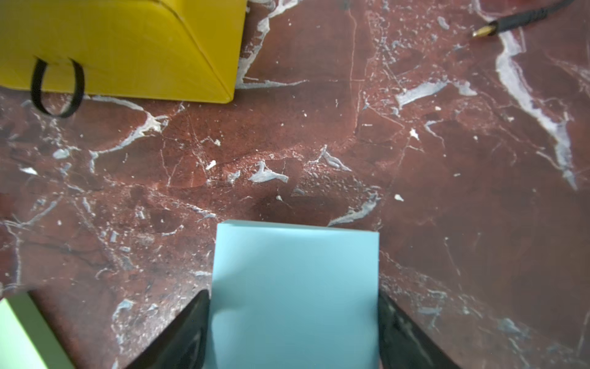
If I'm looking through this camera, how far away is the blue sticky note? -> 8.8cm
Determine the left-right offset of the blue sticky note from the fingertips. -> right by 0.2cm
